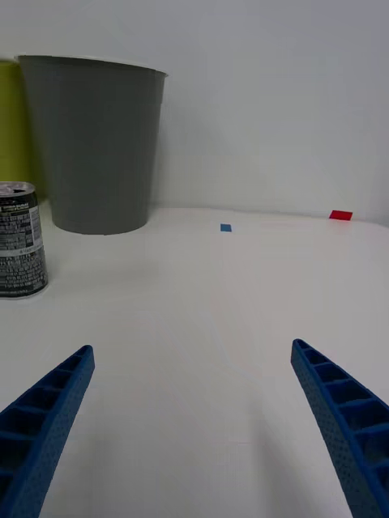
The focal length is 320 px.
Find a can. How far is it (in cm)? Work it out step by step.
Pixel: (22, 254)
Endpoints: (23, 182), (23, 296)
Apparent span = 296 - 182 = 114 px
Real span: about 11.0 cm
Distance from the camera = focal length * real span / apparent span = 320 * 11.0 / 114 = 30.9 cm
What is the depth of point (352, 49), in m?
0.516
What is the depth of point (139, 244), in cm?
45.9
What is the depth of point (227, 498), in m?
0.162
